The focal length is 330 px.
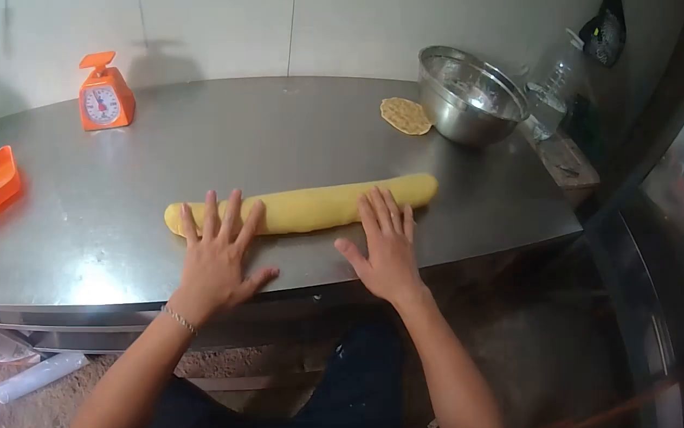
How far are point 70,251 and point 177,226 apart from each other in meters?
0.207

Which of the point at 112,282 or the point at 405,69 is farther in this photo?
the point at 405,69

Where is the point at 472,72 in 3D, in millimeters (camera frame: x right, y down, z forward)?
(395, -402, 856)

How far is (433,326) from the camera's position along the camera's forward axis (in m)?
0.458

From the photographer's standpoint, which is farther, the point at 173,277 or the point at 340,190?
the point at 340,190

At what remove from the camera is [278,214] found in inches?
20.13

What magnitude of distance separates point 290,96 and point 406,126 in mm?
296

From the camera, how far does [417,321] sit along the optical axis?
0.469 metres

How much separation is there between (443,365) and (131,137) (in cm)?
73.9

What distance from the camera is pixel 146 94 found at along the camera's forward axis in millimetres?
652

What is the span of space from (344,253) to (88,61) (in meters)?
0.648

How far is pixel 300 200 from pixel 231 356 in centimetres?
82.3

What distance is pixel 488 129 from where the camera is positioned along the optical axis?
2.432ft

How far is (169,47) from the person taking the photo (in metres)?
0.629

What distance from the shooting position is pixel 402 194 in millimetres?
588

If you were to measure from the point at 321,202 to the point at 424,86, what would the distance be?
1.379 feet

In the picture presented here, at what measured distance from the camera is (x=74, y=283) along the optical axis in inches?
15.49

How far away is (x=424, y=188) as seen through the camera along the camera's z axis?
0.610m

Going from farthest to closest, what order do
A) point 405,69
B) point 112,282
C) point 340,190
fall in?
point 405,69
point 340,190
point 112,282

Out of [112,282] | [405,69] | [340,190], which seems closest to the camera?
[112,282]

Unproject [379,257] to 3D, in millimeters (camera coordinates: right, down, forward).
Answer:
(58, 67, 507)

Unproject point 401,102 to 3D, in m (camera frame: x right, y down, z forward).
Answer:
(0.168, -0.297, 0.863)
